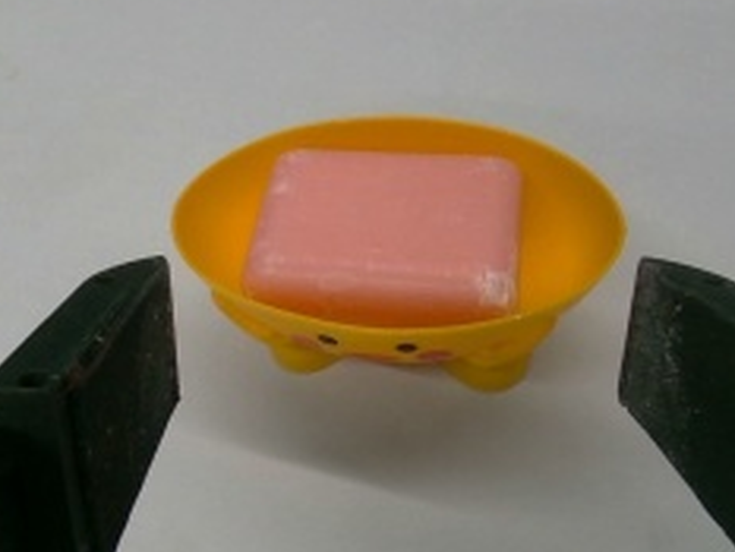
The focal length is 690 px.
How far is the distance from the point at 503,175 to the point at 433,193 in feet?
0.07

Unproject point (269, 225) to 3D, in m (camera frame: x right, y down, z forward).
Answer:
(-0.028, -0.014, 0.195)

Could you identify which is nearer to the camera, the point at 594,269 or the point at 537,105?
the point at 594,269

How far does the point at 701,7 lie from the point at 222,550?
0.29 meters

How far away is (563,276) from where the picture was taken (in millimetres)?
196

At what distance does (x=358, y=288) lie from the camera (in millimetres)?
184

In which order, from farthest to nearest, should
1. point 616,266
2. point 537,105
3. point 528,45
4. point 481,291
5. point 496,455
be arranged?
point 528,45, point 537,105, point 616,266, point 496,455, point 481,291

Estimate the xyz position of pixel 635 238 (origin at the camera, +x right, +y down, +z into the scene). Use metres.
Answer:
(0.094, -0.013, 0.245)

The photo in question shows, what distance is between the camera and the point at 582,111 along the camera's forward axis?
280 mm

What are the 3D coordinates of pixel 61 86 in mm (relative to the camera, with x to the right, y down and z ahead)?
(-152, -94, 334)

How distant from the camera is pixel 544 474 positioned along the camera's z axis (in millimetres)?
203

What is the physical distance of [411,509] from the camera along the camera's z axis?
20.2 cm

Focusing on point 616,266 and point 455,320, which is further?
point 616,266

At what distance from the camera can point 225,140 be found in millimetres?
297

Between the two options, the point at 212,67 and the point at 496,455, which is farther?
the point at 212,67

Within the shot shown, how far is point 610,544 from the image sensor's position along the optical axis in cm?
19.1

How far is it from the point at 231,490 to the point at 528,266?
11.3 cm

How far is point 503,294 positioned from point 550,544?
74 millimetres

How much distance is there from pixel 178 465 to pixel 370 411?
0.06m

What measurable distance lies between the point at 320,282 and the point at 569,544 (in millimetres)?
101

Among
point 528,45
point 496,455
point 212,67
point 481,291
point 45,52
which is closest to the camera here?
point 481,291

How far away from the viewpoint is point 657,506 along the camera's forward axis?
195mm

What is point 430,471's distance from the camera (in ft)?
0.68
